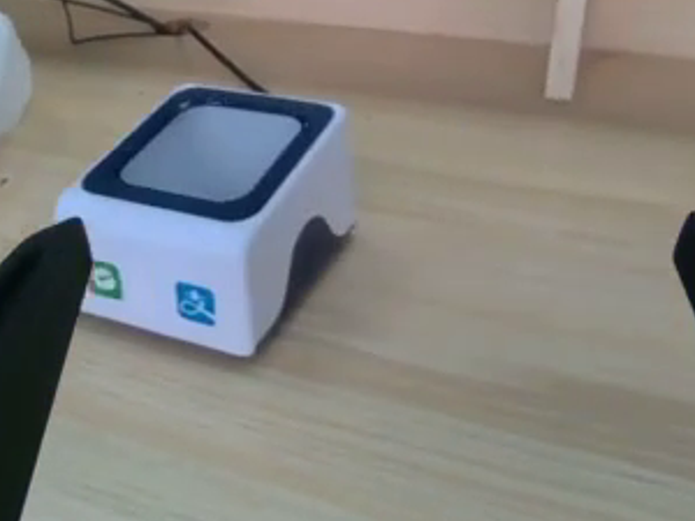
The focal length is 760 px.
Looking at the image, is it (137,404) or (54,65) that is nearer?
(137,404)

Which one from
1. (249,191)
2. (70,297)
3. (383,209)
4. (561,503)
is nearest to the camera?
(70,297)

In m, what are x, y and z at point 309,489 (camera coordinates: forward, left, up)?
(0.258, 0.014, -0.079)

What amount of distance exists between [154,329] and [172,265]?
0.121 feet

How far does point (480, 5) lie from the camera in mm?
581

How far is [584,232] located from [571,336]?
78 mm

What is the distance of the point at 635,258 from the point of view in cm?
35.2

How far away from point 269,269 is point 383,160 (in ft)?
0.543

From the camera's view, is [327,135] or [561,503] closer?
[561,503]

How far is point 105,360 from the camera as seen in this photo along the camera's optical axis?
0.311 m

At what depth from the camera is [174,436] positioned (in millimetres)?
278

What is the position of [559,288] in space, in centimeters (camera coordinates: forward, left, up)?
(33.8, -9.3, -1.2)

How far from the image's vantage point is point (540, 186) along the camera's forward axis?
40.8 centimetres

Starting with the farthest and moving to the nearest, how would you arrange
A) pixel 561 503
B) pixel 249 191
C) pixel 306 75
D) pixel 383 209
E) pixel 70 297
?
pixel 306 75, pixel 383 209, pixel 249 191, pixel 561 503, pixel 70 297

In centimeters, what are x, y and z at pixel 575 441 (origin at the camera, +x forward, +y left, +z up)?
(26.9, -8.0, -6.4)

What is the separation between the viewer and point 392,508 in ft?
0.823

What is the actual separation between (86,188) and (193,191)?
46mm

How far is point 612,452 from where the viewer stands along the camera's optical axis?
26.4cm

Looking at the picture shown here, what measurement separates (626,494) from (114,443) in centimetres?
18.0

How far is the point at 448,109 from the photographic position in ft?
1.616

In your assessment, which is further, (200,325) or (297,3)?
(297,3)

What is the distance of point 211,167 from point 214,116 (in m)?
0.041

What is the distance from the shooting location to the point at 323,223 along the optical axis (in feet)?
1.122
